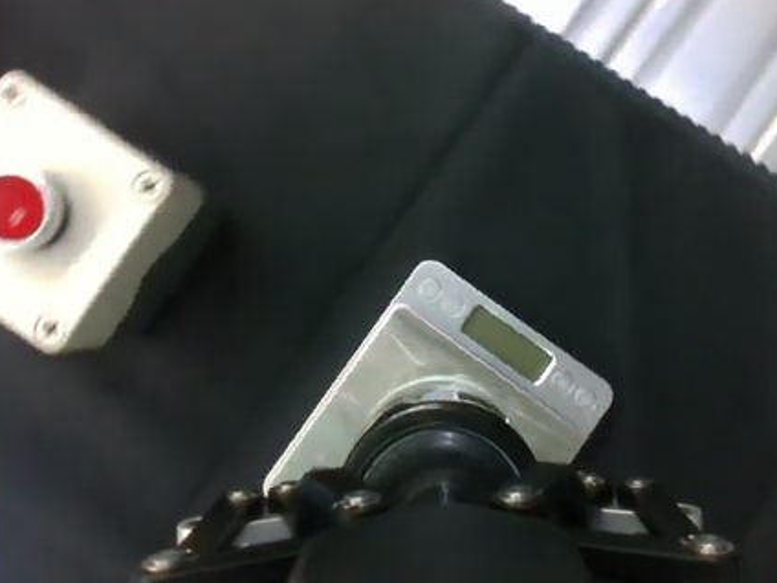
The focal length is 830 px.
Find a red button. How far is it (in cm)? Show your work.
Location: (35, 224)
Edge pixels: (11, 175), (11, 241)
Span in pixels = 241 − 175 = 66 px
Actual span ≈ 2.3 cm
Distance = focal length × actual span ÷ span in pixels = 830 × 2.3 ÷ 66 = 28.9 cm
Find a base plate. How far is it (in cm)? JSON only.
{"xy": [486, 343], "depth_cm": 37.1}
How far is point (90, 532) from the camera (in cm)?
36.9
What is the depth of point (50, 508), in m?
0.370
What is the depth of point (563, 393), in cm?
36.9
